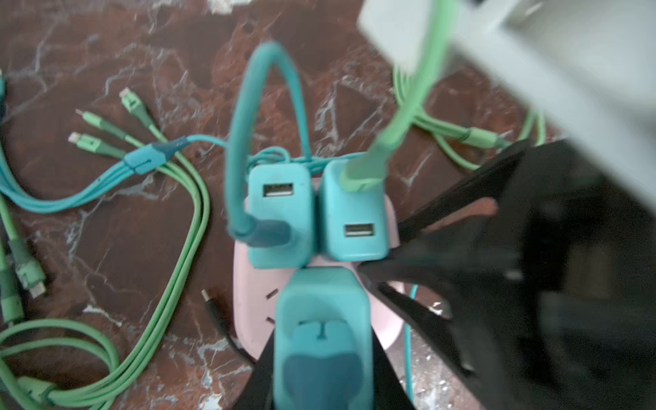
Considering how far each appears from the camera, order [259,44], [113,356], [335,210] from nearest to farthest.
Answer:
[335,210] < [113,356] < [259,44]

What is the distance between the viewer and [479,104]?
0.195 meters

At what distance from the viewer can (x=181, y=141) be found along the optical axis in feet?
0.563

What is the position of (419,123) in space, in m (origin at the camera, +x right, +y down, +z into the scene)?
(0.074, -0.060, 0.183)

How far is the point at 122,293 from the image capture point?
0.154 meters

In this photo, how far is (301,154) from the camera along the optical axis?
17.8 centimetres

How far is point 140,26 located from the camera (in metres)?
0.194

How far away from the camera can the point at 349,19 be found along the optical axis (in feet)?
0.674

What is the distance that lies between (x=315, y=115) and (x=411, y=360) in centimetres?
18.0

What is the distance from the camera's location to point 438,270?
0.066m

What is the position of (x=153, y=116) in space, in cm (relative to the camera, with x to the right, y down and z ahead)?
(-13.5, -6.4, 17.9)

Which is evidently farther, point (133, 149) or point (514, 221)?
point (133, 149)

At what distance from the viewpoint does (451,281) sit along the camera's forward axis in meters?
0.063

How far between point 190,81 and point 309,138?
0.107 metres

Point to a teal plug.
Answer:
(323, 319)

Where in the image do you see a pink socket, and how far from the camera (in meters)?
(255,301), 0.129 meters

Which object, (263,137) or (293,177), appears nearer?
(293,177)

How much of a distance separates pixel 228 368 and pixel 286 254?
0.112m
